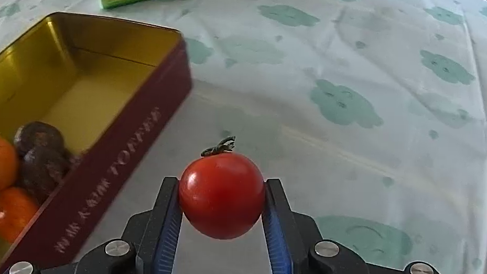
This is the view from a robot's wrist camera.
Does the red tomato measure wider than 0.06 m across? (yes/no)
No
How far is the red tomato from where the picture was taken? (Unit: meters)
0.101 m
